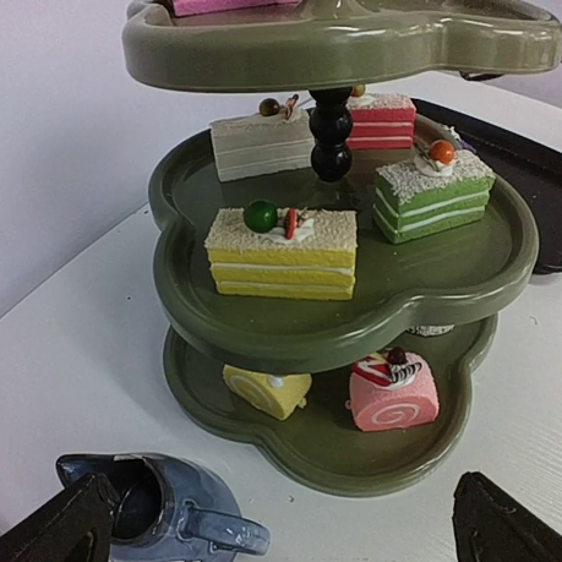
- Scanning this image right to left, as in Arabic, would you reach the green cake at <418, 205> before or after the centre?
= before
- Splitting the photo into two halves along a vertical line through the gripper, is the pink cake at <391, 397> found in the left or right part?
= right
